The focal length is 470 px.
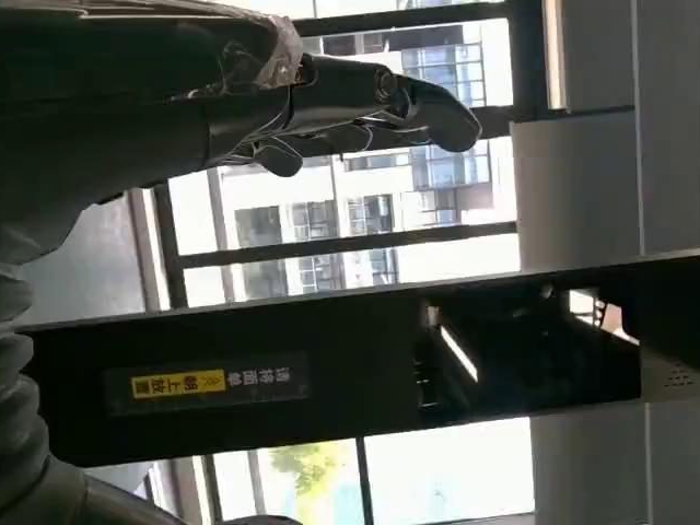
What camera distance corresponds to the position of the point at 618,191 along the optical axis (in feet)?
7.270

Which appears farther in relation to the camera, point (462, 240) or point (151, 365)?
point (462, 240)

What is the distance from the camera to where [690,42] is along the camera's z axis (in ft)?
6.314

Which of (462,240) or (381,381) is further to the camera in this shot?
(462,240)

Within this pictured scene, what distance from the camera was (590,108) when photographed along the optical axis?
2202mm

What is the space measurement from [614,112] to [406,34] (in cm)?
107.9

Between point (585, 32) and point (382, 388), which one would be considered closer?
point (382, 388)

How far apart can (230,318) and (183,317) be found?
46 mm

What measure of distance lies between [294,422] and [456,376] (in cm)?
16.6

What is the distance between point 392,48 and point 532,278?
2.237 meters

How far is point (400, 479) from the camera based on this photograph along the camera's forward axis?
2649 mm

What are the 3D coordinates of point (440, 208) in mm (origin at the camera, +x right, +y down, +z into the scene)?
(478, -286, 2482)

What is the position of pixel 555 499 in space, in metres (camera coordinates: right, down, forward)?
(1.064, 1.230, 2.391)

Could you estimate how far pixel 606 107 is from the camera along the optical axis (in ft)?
7.217

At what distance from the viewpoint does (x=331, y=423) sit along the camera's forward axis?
0.462 m

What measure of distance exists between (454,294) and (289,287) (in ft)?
7.105

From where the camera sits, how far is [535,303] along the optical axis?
0.450 m

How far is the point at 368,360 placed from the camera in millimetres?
456

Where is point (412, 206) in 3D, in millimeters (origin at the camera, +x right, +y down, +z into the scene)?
(333, -298, 2487)

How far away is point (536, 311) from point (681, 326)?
0.145 metres

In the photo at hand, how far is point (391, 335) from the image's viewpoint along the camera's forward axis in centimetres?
45.4
